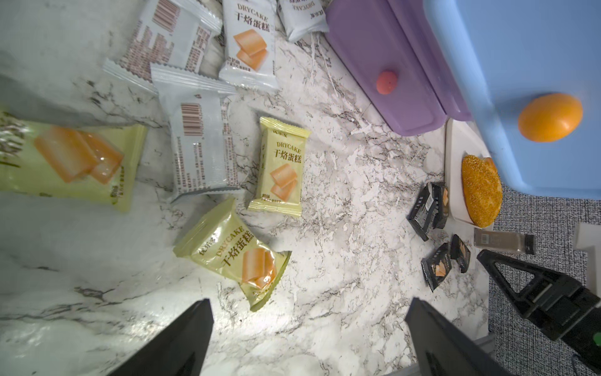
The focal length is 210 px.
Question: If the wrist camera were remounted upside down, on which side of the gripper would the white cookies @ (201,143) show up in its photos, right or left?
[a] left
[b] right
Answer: b

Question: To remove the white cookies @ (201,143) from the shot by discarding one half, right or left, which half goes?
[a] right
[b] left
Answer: b

